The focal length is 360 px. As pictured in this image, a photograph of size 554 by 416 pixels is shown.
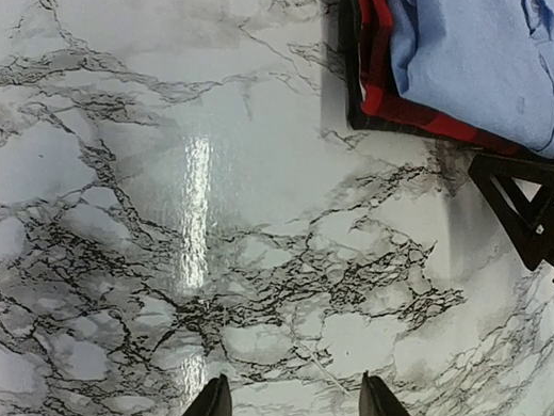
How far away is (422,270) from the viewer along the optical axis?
0.748 feet

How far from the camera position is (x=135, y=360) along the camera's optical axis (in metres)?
0.16

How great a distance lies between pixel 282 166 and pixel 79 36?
0.444 feet

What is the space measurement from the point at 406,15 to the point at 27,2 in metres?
0.21

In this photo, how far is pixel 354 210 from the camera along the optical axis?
0.692ft

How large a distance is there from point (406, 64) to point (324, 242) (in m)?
0.11

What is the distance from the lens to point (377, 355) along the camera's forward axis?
0.690 ft

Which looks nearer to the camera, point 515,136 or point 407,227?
point 515,136

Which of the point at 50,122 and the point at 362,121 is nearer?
the point at 50,122

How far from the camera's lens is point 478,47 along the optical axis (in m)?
0.16

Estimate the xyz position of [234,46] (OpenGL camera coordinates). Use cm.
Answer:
(-2.5, 9.2, -19.1)

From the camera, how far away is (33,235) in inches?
5.77

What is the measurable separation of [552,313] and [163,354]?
0.38 m

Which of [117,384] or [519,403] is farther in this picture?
[519,403]

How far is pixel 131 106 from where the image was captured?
169mm

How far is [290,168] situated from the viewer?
0.20 m

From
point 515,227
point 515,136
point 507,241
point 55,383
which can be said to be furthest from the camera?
point 507,241

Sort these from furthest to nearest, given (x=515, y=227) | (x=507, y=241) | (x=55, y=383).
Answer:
1. (x=507, y=241)
2. (x=515, y=227)
3. (x=55, y=383)

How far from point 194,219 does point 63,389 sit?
0.372ft

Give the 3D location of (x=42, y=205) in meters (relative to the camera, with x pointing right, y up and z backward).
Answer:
(-0.114, 0.001, -0.149)

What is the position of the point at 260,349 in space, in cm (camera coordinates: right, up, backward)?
(-0.9, -7.6, -18.4)

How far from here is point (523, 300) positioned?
27.6 cm

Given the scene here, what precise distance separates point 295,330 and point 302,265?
0.04 meters
